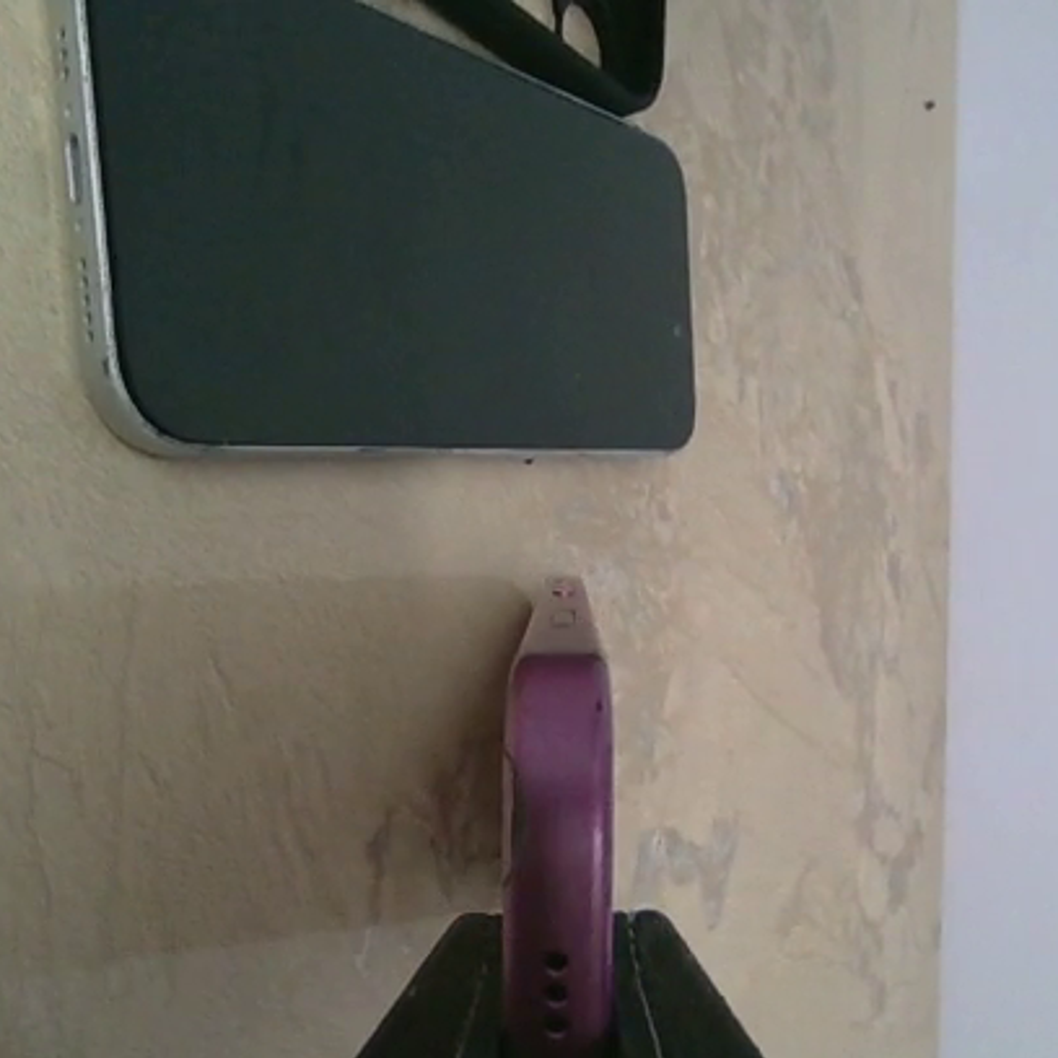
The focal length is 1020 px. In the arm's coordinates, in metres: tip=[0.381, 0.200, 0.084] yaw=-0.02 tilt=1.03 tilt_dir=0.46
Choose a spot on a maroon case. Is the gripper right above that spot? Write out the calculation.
Maroon case: pixel (561, 776)
Spot straight below the gripper: (112, 845)
Error right in the picture: about -0.016 m (measured in the arm's xy plane; from this camera angle, the point appears right of the landing spot)
Error up in the picture: about 0.023 m
Picture right, in the arm's axes = (cos(yaw), sin(yaw)) = (cos(-0.02), sin(-0.02)) = (1.000, -0.020)
Picture up, in the arm's axes = (-sin(yaw), cos(yaw)) = (0.020, 1.000)
Move = error right * picture right + error up * picture up = -0.016 * (1.000, -0.020) + 0.023 * (0.020, 1.000) = (-0.016, 0.023) m
New position = tip + move = (0.381, 0.200) + (-0.016, 0.023) = (0.365, 0.223) m
Length of the move = sqrt((-0.016)^2 + 0.023^2) = 0.028 m
Lined up (within 0.02 m)? 0.028 >= 0.02, so no
